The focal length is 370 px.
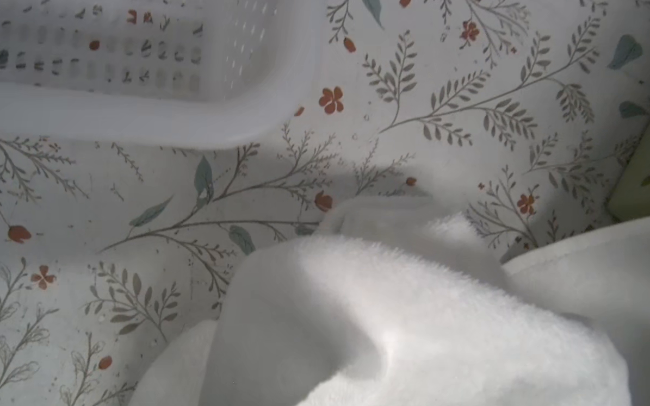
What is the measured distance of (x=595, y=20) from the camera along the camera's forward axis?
31.2 cm

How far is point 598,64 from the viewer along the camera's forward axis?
0.305m

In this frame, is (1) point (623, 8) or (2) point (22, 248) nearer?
(2) point (22, 248)

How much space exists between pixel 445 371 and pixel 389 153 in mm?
131

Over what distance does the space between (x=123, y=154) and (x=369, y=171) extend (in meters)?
0.148

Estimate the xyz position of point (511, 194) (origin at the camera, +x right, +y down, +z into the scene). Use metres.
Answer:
(0.117, -0.003, 0.267)

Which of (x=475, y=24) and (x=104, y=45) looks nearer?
(x=104, y=45)

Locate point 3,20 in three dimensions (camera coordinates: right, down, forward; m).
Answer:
(-0.184, -0.098, 0.193)

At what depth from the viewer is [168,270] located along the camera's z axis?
19.4 cm

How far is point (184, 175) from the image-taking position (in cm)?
20.7

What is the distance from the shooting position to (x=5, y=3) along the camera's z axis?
19.5cm

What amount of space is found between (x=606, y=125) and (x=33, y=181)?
371 mm

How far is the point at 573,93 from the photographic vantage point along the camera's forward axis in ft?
0.969

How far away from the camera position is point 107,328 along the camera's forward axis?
17.9cm

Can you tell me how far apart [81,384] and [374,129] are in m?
0.222

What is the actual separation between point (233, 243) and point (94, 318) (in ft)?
0.286

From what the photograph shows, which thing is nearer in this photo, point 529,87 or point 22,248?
point 22,248

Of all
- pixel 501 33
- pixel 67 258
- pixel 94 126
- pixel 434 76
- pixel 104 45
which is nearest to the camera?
pixel 94 126

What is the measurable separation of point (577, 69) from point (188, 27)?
0.865ft

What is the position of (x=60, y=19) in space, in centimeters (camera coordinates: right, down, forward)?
(-15.5, -10.0, 20.3)

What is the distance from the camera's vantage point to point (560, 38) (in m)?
0.300

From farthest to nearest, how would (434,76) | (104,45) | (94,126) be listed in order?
(434,76)
(104,45)
(94,126)

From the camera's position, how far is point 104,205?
191mm
